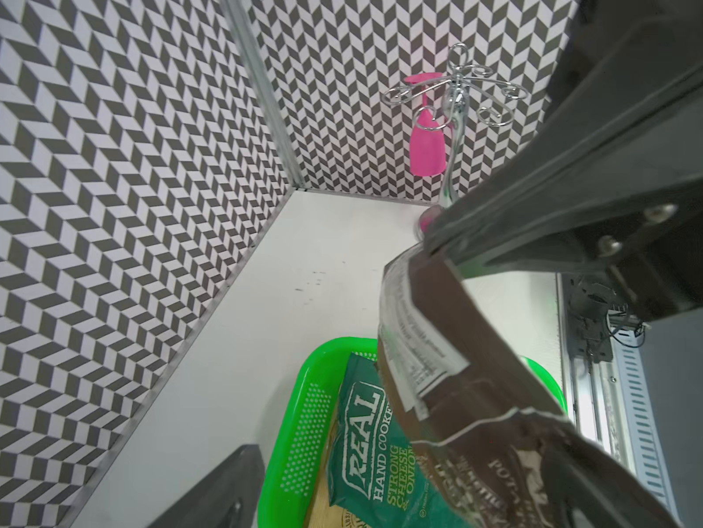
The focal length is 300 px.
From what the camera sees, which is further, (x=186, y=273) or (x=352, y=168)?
(x=352, y=168)

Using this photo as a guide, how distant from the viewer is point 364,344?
0.441 meters

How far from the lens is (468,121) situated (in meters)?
0.617

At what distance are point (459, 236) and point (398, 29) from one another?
2.013 feet

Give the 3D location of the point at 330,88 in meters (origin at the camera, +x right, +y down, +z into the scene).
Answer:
(-0.039, -0.358, 0.676)

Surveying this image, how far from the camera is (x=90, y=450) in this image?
0.495 metres

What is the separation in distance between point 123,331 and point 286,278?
0.286 m

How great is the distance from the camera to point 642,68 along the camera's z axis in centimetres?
6.8

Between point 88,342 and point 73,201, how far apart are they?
0.192m

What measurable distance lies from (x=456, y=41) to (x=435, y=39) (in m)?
0.039

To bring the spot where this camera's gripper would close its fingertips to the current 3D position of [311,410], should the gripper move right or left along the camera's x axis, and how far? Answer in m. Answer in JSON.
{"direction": "left", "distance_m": 0.066}

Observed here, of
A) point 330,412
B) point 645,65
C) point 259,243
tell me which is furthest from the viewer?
point 259,243

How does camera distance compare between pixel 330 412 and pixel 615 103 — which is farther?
pixel 330 412

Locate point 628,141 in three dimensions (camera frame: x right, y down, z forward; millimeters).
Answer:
(70, -29, 68)

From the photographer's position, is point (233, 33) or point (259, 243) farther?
point (259, 243)

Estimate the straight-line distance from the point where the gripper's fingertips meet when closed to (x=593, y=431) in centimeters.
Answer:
50.1

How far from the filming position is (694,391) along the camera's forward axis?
39.6 cm

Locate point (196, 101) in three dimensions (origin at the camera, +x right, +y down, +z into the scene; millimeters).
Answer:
(-278, -275, 594)

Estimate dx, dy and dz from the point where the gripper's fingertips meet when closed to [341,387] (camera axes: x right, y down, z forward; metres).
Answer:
(-0.022, 0.104, 0.309)

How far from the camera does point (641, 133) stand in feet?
0.221

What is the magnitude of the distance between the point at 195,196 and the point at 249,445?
614 millimetres

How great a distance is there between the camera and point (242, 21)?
637 millimetres

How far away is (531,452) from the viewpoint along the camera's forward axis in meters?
0.072

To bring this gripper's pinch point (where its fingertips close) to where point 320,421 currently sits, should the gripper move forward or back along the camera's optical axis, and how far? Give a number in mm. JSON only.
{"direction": "forward", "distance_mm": 344}

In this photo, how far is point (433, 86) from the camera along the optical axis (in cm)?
56.0

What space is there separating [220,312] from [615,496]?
27.00 inches

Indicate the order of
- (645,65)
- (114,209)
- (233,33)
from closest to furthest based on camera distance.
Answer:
(645,65)
(114,209)
(233,33)
